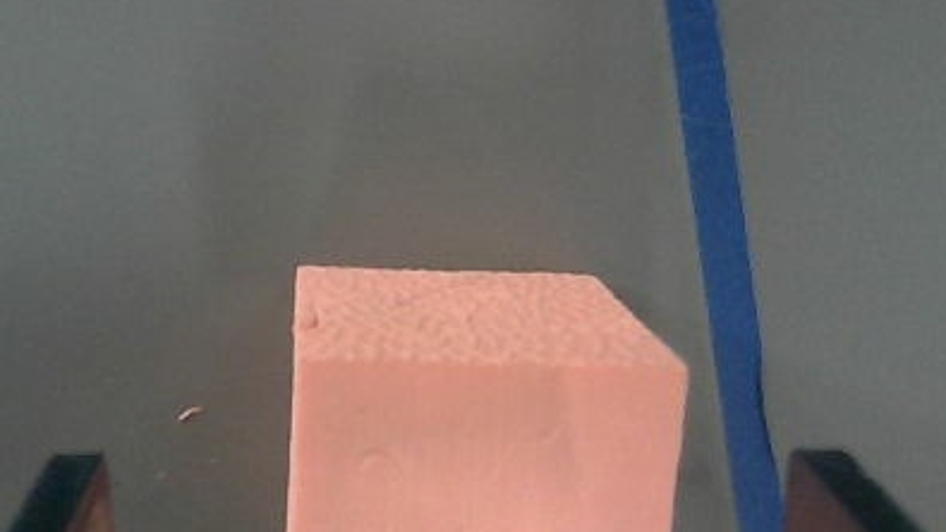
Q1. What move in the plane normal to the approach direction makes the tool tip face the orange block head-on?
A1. right: 0.005 m and down: 0.005 m

